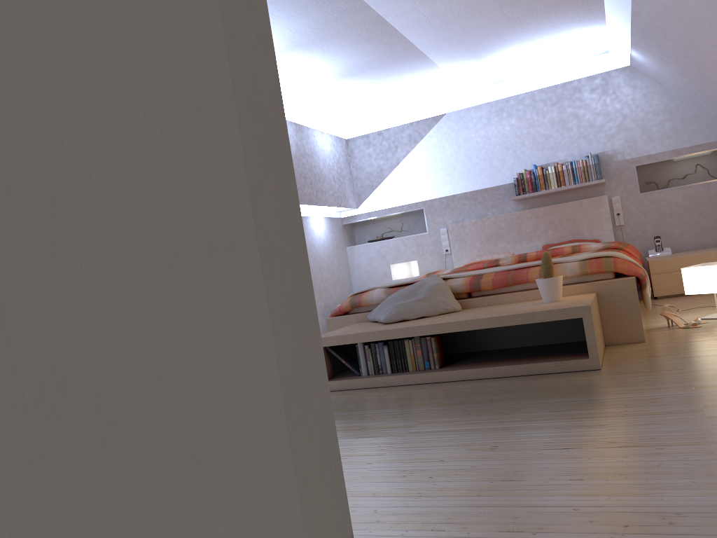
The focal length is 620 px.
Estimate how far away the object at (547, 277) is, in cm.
336.7
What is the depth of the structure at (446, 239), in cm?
690.9
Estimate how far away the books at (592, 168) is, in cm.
616.7
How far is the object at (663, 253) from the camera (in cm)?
587.7
